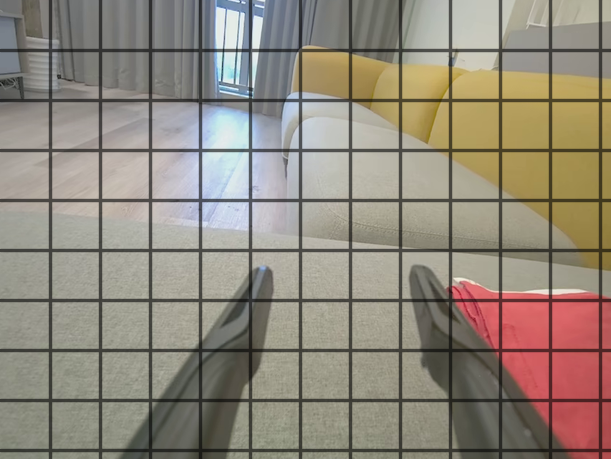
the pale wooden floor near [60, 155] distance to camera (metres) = 1.58
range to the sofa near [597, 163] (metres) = 0.69
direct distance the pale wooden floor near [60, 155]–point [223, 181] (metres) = 0.68
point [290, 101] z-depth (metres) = 2.26
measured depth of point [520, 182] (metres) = 0.93
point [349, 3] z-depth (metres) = 3.18
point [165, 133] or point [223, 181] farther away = point [165, 133]
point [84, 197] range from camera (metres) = 1.25
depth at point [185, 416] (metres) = 0.06
